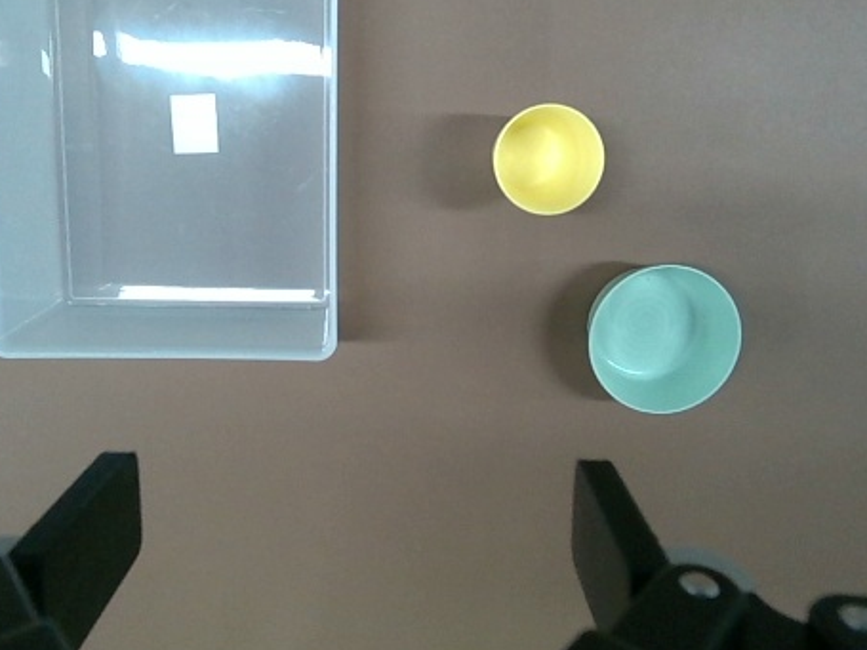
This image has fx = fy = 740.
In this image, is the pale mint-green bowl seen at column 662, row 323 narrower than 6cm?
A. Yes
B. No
B
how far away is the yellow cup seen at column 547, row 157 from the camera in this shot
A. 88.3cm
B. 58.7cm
B
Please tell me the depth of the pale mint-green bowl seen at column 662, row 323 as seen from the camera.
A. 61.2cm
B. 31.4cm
A
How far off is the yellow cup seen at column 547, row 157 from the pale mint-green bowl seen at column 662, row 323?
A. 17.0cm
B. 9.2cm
A
